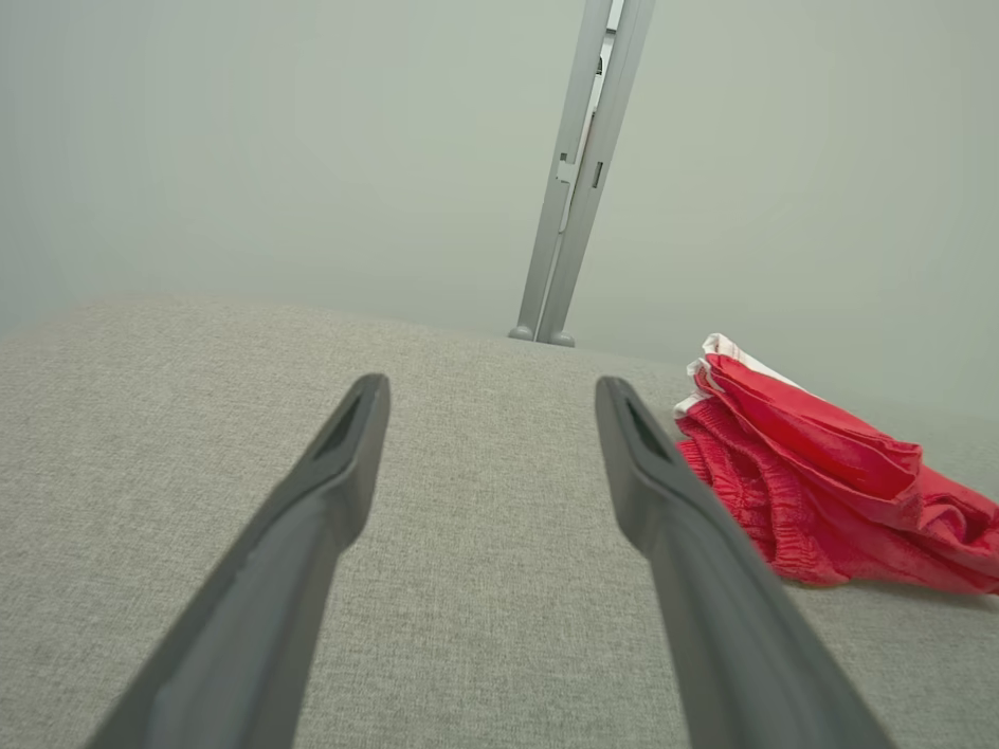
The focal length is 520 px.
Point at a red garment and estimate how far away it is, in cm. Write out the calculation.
Location: (842, 486)
Endpoints: (804, 583), (887, 435)
Apparent span = sqrt((887 - 804)^2 + (583 - 435)^2) = 170 px
Real span: about 8.4 cm
Distance from the camera = focal length * real span / apparent span = 520 * 8.4 / 170 = 25.7 cm
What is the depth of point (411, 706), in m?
0.189
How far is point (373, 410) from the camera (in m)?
0.093
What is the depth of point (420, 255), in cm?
75.9
